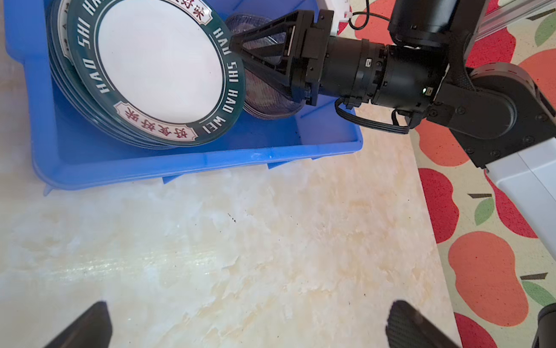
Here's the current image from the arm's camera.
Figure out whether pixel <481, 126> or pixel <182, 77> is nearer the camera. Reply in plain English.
From the camera's viewpoint, the closer of pixel <182, 77> and pixel <481, 126> is pixel <481, 126>.
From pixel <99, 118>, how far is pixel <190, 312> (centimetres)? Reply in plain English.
In the real scene, pixel <99, 118> and pixel <190, 312> are separated by 19.3 cm, point to point.
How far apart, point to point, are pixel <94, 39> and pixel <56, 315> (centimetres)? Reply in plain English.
In the real scene, pixel <94, 39> and pixel <56, 315> are separated by 21.5 cm, point to point.
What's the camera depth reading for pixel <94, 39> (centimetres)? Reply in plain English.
The estimated depth of pixel <94, 39> from the camera is 23.2 cm.
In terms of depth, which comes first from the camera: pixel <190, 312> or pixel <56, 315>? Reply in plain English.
Of pixel <190, 312> and pixel <56, 315>, the camera is closer to pixel <56, 315>.
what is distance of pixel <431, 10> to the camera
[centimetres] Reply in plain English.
Seen from the camera, pixel <431, 10> lies at a depth of 23.8 cm.
